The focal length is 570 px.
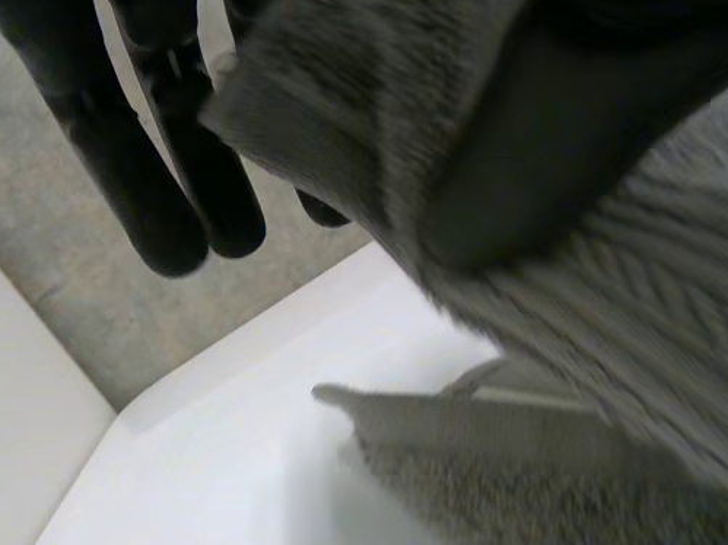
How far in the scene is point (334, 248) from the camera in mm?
581

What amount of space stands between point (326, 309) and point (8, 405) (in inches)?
10.28

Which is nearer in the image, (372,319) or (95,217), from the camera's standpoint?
(372,319)

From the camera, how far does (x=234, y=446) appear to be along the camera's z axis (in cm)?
30.4

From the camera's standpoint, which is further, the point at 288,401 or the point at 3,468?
the point at 3,468

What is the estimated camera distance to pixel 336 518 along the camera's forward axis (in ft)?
0.642

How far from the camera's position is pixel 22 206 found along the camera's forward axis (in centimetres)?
53.4

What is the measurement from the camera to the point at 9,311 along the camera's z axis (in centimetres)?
50.7

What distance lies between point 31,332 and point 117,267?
3.86 inches

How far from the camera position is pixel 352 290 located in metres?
0.450

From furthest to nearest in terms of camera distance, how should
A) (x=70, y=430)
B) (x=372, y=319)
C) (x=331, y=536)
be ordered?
1. (x=70, y=430)
2. (x=372, y=319)
3. (x=331, y=536)

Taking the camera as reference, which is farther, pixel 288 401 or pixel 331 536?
pixel 288 401

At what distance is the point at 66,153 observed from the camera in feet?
1.740

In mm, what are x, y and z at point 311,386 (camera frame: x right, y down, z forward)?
(-29, 63, 314)

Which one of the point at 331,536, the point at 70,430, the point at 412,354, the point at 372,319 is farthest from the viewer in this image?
the point at 70,430

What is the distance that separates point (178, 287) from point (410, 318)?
1.063ft

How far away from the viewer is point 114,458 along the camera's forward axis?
0.430 meters

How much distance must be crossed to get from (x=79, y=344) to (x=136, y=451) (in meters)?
0.209

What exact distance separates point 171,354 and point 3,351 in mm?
158

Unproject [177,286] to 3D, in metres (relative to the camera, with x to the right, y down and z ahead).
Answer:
(-0.188, 0.014, 0.570)

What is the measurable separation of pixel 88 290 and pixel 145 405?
134 millimetres

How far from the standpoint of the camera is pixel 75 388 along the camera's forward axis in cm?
53.1

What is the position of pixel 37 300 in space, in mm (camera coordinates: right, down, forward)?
(-326, 28, 554)
